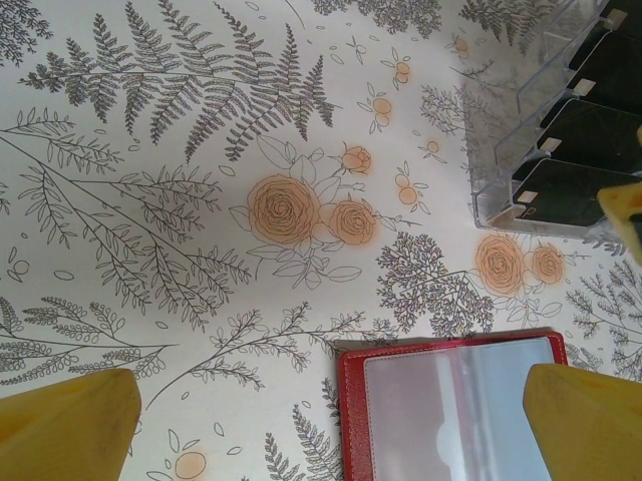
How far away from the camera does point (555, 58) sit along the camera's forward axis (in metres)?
0.323

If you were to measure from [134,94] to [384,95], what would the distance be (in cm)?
14.9

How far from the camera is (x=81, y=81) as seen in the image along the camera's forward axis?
193mm

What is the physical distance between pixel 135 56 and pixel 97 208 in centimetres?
8.6

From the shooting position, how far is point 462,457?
21.1 centimetres

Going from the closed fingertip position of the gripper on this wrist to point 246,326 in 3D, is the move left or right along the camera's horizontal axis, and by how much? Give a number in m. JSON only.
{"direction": "left", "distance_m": 0.040}

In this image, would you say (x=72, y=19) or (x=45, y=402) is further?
(x=72, y=19)

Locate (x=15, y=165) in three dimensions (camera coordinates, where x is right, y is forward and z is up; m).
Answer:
(-0.140, 0.175, 0.034)

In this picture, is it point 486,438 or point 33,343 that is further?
point 486,438

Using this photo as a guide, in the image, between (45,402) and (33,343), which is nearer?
(45,402)

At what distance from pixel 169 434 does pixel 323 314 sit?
90 millimetres

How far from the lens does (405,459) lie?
0.198 meters

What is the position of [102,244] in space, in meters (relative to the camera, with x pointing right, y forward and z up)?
(-0.103, 0.180, -0.001)

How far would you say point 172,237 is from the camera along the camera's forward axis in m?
0.191

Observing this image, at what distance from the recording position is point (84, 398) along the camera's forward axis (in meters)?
0.075

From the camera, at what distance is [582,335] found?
265 millimetres

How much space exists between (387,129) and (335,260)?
0.094 m

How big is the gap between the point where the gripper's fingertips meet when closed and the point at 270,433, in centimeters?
11.2

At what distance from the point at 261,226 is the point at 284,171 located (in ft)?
0.115

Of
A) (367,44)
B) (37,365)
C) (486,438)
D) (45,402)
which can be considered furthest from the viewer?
(367,44)

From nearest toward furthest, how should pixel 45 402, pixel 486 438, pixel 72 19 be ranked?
pixel 45 402, pixel 72 19, pixel 486 438

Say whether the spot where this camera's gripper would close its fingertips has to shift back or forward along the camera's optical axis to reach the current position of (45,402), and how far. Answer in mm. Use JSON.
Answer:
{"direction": "back", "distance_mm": 20}

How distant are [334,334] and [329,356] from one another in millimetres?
12

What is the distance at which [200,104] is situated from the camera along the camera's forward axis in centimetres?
21.1

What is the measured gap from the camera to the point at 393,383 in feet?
0.662

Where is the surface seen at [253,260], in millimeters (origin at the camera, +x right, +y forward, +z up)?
(-37, 202, -10)

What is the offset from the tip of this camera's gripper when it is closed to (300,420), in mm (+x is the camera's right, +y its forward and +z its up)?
(-14, 98, -54)
